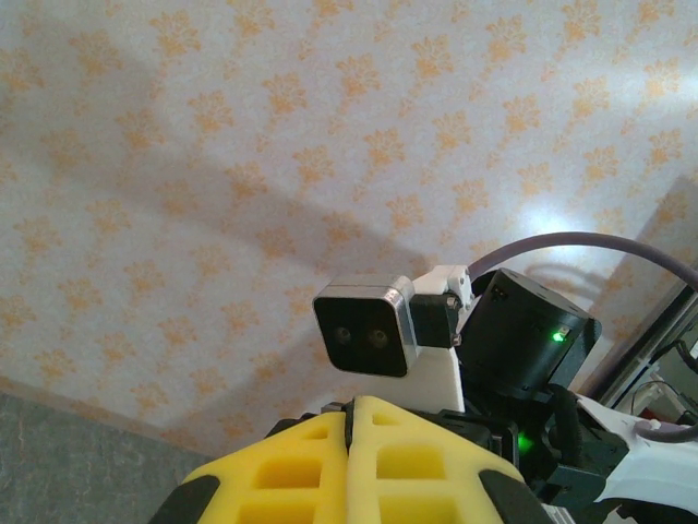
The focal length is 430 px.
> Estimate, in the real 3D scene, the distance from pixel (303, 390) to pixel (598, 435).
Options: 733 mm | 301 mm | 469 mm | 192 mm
469 mm
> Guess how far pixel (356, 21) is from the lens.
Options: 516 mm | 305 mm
516 mm
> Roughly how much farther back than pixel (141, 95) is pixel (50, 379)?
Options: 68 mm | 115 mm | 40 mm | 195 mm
115 mm
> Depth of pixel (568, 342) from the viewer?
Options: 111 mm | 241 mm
241 mm
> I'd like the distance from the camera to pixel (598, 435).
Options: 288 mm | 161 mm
288 mm
